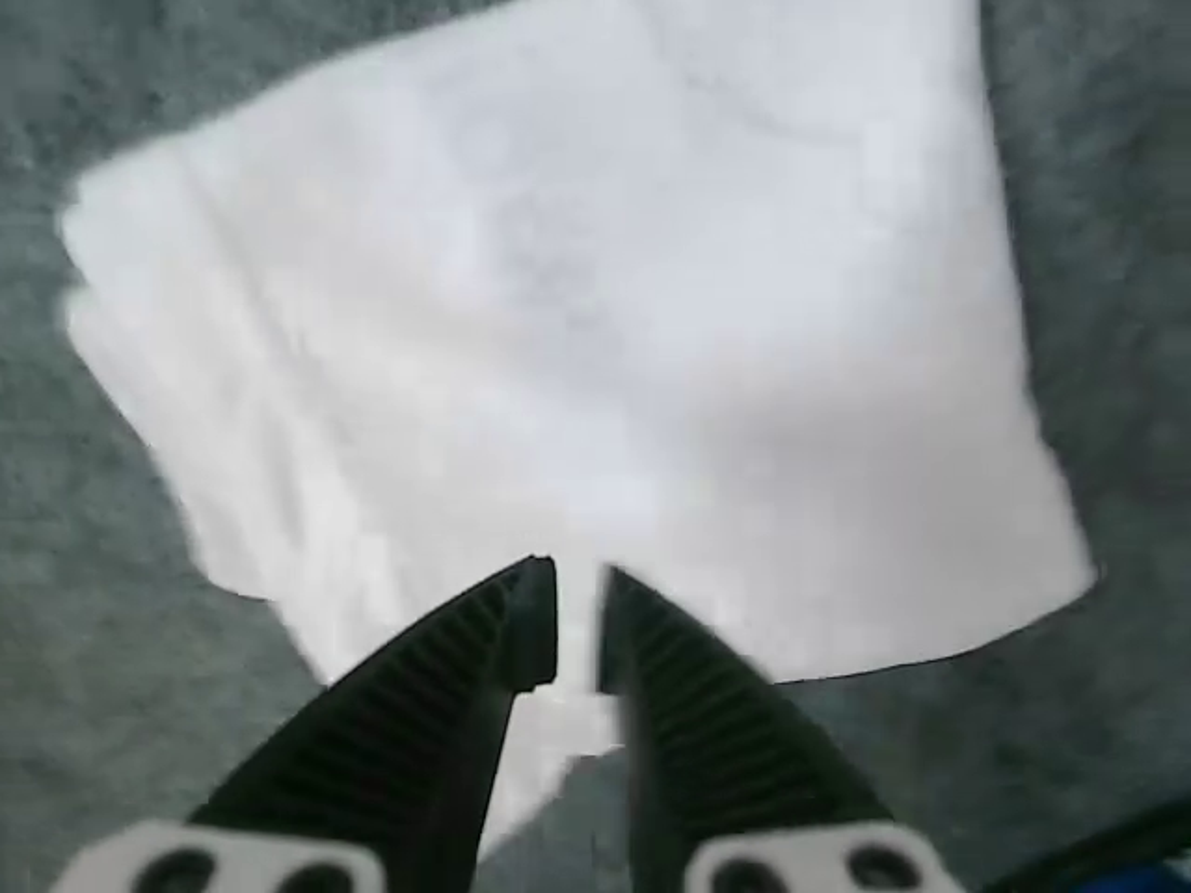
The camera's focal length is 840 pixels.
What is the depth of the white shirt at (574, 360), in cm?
18.0
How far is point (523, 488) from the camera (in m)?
0.188
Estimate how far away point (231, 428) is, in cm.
18.1
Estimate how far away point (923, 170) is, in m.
0.172
